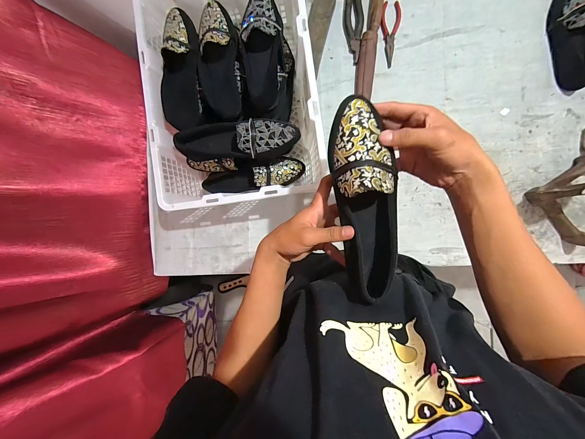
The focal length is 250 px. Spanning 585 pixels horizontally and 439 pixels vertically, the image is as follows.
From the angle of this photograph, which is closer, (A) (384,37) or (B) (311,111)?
(B) (311,111)

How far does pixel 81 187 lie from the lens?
58.5 cm

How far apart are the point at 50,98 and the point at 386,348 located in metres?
0.770

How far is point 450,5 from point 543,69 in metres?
0.263

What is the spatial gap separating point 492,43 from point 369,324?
73.5 cm

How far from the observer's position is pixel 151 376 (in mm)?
694

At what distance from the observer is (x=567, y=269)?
1.172 m

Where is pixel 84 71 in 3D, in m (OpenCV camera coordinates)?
(-0.476, -0.340, 0.582)

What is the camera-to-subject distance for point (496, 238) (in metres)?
0.297

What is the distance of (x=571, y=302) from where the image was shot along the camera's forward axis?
0.276 metres

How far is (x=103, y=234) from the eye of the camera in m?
0.626

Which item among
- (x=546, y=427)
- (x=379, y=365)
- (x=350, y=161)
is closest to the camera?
(x=546, y=427)

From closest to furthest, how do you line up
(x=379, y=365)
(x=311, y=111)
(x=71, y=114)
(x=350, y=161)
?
1. (x=379, y=365)
2. (x=350, y=161)
3. (x=311, y=111)
4. (x=71, y=114)

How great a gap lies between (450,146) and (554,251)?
550 mm

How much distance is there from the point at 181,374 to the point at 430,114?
3.137 feet

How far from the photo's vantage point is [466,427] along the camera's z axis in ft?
0.501

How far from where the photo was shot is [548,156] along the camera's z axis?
0.586 m

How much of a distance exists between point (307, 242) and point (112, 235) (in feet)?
1.865

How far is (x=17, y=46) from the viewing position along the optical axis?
48.5 centimetres

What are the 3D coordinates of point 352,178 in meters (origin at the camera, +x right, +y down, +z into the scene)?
(0.069, -0.047, 0.291)

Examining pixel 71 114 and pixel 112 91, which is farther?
pixel 112 91

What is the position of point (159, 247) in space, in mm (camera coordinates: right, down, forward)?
(-358, 76, 683)
